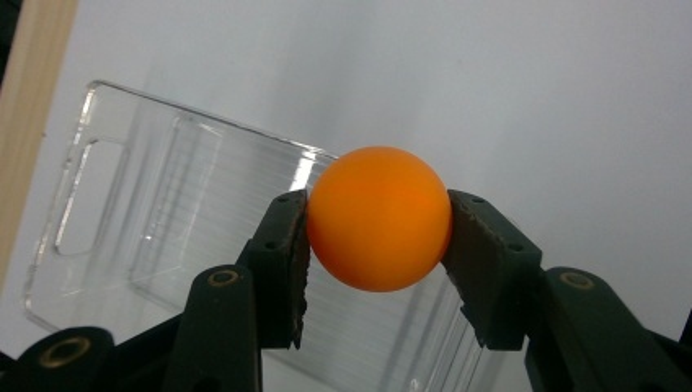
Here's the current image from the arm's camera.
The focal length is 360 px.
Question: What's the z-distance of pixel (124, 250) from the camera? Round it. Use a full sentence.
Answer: The depth of pixel (124, 250) is 30cm.

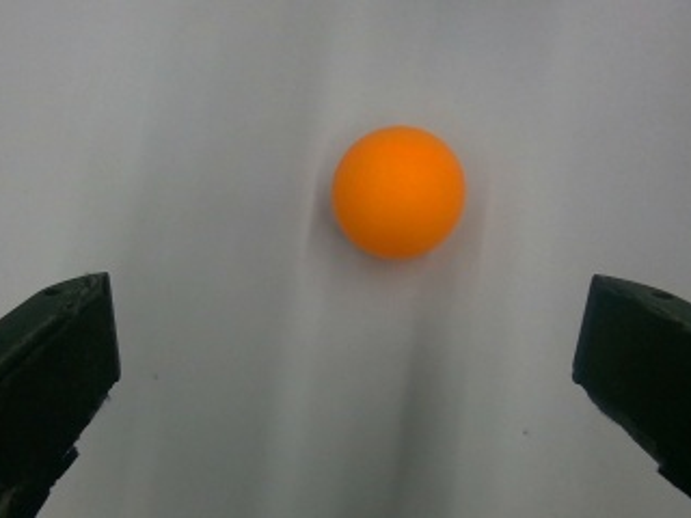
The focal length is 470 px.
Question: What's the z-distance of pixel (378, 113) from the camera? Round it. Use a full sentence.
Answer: The depth of pixel (378, 113) is 18cm.

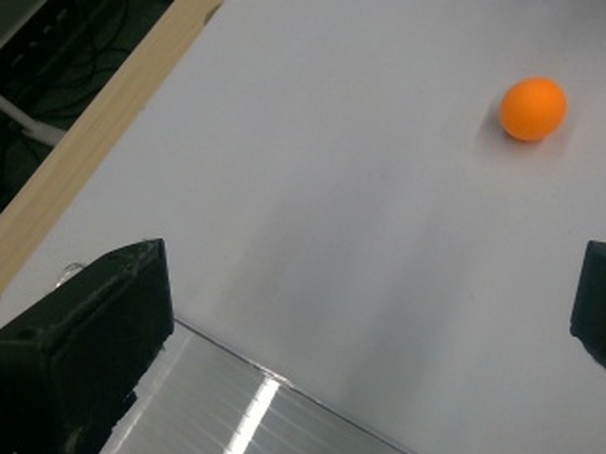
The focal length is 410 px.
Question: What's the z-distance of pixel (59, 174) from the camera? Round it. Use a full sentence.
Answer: The depth of pixel (59, 174) is 42cm.

